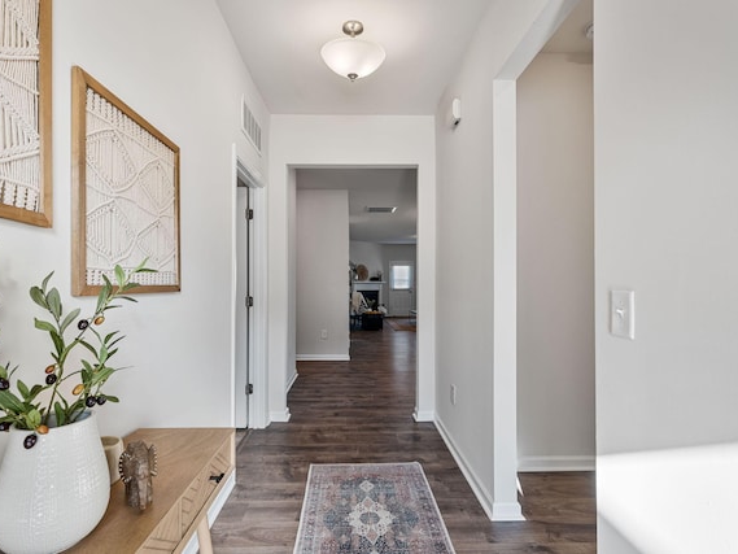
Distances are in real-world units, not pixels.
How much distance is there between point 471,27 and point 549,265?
60.8 inches

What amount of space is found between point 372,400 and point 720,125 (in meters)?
3.50

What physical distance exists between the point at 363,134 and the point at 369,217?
4506 millimetres

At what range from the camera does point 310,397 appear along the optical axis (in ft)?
12.6

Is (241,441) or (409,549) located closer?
(409,549)

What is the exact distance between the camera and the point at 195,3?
167cm

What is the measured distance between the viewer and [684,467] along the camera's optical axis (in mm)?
789

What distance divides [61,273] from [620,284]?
57.3 inches

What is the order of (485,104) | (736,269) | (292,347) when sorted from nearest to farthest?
(736,269) < (485,104) < (292,347)

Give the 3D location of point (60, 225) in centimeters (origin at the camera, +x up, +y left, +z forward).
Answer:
(13, 77, 87)

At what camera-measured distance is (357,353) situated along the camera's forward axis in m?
6.15

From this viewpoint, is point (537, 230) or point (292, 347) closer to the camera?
point (537, 230)

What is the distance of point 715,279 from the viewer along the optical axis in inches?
28.8

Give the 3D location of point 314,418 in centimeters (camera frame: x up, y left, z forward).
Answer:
(-128, 50, 326)

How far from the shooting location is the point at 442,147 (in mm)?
3030

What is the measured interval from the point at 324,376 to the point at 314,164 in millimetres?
2724

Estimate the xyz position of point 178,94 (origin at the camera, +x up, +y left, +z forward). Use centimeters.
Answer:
(78, 82, 151)

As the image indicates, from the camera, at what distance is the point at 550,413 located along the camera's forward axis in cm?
242

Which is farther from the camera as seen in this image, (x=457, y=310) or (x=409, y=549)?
(x=457, y=310)

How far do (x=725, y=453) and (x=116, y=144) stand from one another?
66.0 inches

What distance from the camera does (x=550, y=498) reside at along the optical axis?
211 centimetres

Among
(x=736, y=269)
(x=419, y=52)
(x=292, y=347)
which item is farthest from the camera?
(x=292, y=347)

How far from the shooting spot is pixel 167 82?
1431 millimetres
